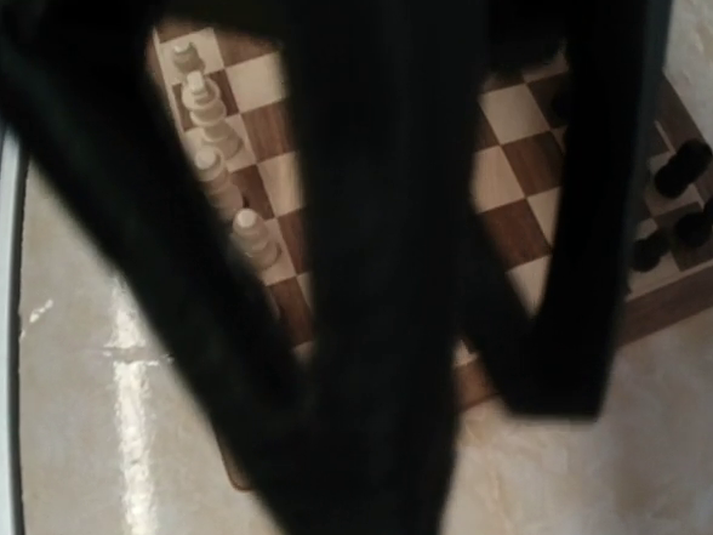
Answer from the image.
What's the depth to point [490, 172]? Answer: 29.7 cm
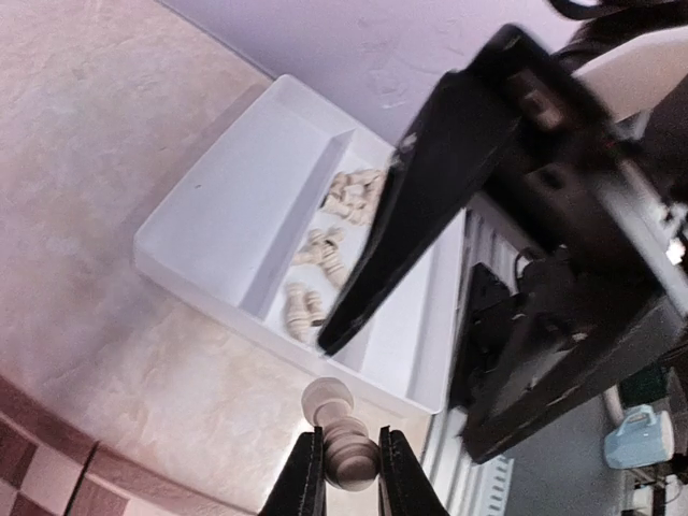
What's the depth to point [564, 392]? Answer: 8.9 cm
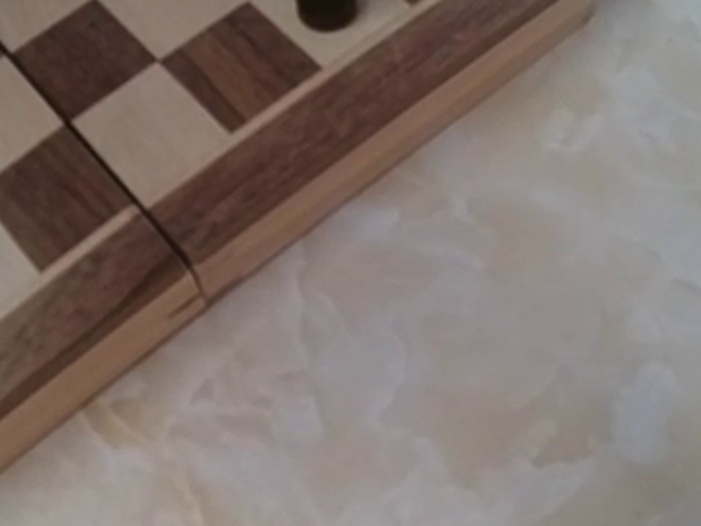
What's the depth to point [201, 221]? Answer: 21.8 cm
